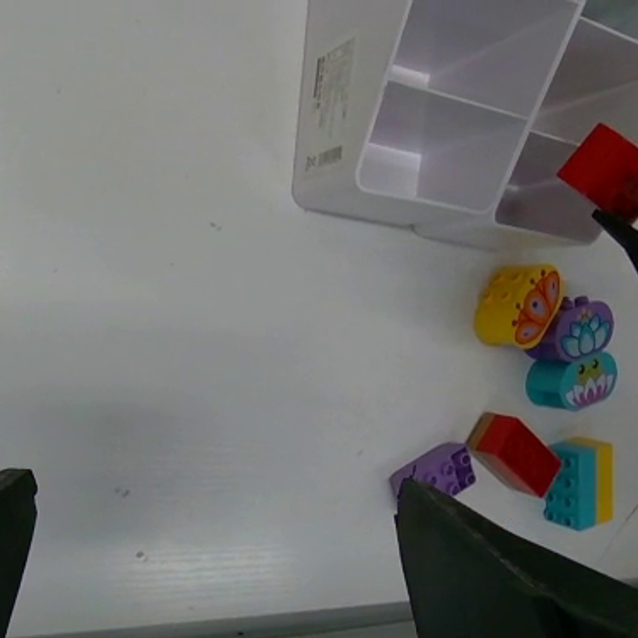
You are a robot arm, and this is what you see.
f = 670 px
Q1. What is the Euclidean distance from the gripper fingertips to the purple brick at x=446, y=468, in metres? Just the number.
A1. 0.347

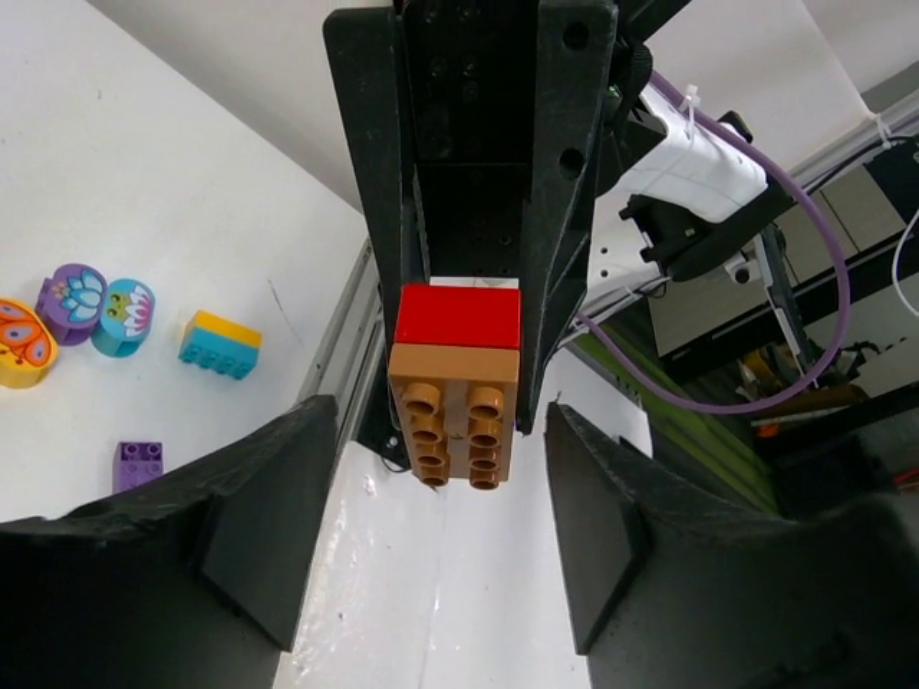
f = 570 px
Q2. What is the Euclidean distance from the gripper fingertips to the blue-and-yellow brick at x=221, y=345, in metres? Just the number.
A2. 0.429

